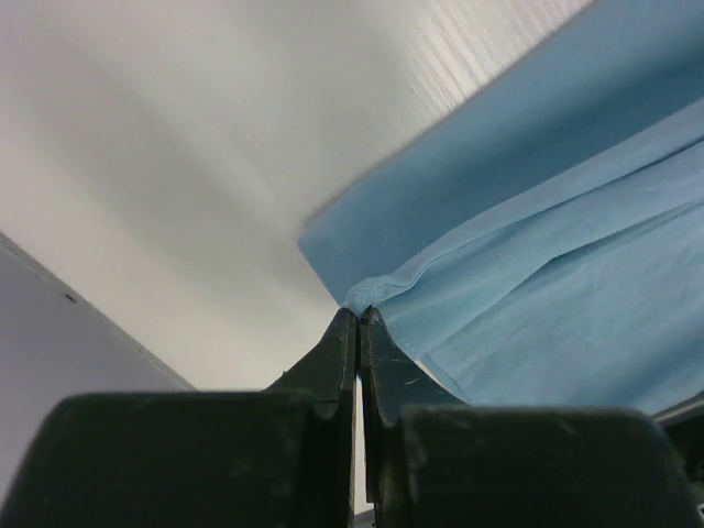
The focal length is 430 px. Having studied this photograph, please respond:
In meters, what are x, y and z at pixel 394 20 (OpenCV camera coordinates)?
(0.014, -0.094, 0.165)

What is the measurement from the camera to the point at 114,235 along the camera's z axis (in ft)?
0.72

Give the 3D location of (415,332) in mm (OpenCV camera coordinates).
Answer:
(29, 34, 214)

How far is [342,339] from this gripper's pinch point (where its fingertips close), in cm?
3.9

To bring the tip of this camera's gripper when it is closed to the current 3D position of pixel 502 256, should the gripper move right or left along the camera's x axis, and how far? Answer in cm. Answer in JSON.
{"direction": "right", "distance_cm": 6.6}

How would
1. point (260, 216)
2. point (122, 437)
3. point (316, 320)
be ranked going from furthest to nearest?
point (316, 320), point (260, 216), point (122, 437)

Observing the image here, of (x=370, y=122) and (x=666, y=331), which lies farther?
(x=666, y=331)

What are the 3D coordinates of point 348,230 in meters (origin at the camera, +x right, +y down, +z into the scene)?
(-0.005, -0.017, 0.208)

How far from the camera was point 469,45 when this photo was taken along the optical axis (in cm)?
16.7

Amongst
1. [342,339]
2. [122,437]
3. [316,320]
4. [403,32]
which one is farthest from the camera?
[316,320]

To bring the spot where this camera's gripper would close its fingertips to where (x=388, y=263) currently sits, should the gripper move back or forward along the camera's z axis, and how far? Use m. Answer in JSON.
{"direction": "forward", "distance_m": 0.064}

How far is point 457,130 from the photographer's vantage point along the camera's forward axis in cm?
18.3

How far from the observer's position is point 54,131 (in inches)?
7.69

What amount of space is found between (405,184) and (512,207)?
4.8 cm

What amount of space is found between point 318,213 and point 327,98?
2.09 inches

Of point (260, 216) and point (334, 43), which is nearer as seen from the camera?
point (334, 43)

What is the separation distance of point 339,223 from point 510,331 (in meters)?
0.11

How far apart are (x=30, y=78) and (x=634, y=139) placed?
10.19 inches

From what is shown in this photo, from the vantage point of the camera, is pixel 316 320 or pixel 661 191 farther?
pixel 316 320

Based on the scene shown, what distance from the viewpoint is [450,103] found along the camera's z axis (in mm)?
178

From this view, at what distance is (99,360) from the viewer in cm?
26.9

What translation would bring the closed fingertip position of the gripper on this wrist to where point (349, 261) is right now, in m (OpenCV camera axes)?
(-0.005, -0.021, 0.066)

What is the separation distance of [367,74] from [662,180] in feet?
0.44

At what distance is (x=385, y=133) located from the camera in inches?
7.34

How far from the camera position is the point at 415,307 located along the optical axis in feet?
0.67

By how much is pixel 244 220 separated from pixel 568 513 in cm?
19.9

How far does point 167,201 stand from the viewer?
209mm
